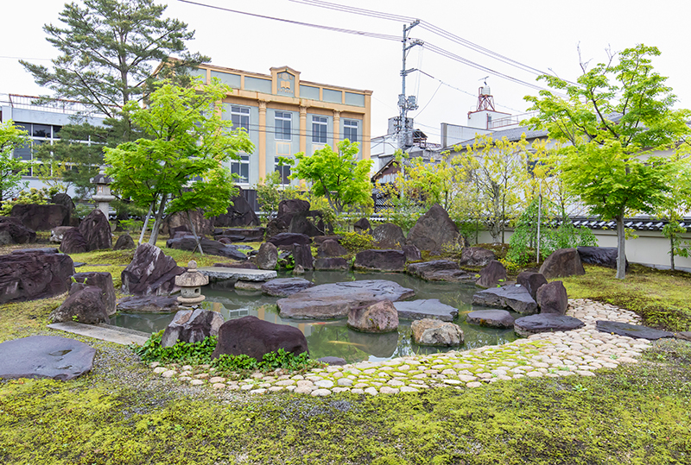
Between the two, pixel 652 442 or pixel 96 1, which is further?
pixel 96 1

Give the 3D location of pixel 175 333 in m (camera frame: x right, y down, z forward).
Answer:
(-2.07, 1.23, 4.99)

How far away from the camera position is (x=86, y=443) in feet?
9.27

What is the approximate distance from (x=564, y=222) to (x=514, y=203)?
3.03m

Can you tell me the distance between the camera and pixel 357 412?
131 inches

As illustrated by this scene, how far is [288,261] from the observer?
49.4ft

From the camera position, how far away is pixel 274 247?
14297mm

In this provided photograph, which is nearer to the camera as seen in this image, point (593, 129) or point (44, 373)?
point (44, 373)

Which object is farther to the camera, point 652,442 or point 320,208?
point 320,208

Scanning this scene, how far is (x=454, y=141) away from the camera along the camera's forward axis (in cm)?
3077

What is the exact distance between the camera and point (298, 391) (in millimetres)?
3766

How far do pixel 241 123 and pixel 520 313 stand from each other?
2856cm

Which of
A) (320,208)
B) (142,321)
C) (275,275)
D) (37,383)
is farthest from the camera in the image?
(320,208)

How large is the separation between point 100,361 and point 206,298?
5562mm

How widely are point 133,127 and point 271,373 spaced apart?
63.2 feet

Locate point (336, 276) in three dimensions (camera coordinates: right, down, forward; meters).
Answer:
(-0.31, 1.51, 13.97)

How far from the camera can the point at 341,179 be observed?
72.2 feet

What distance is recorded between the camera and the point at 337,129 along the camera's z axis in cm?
3556

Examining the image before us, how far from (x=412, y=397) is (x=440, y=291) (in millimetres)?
8163

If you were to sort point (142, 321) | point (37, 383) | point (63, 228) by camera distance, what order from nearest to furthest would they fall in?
point (37, 383), point (142, 321), point (63, 228)

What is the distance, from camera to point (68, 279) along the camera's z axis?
8.05m

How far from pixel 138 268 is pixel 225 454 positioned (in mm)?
7644

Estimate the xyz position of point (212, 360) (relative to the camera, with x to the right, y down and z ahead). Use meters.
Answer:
(-1.47, 1.42, 4.54)
